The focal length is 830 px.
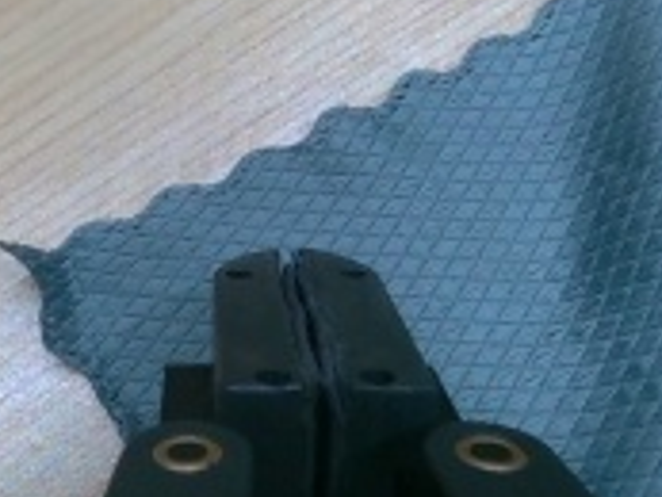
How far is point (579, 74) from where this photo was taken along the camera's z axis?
133 millimetres

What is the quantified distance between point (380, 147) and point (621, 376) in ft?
0.150

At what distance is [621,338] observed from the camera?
11.6 centimetres

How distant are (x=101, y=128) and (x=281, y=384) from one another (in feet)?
0.218

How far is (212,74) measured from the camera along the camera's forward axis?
0.432 feet

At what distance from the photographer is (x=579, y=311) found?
11.9 cm

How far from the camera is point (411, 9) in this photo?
0.454 feet

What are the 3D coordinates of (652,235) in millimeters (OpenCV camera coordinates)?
(43, -2, 120)

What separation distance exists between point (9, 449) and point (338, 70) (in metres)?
0.075

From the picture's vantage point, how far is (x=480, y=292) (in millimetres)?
120

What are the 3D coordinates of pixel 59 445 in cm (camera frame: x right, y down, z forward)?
(-3.7, 2.7, 10.7)

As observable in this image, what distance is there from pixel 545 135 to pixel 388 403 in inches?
2.70

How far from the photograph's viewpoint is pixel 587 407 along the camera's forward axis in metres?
0.104

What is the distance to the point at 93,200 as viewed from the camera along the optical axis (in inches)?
4.80

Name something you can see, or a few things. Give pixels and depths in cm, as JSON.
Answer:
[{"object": "cloth", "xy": [640, 200], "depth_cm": 12.2}]

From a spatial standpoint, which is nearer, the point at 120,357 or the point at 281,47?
the point at 120,357

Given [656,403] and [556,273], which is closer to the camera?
[656,403]
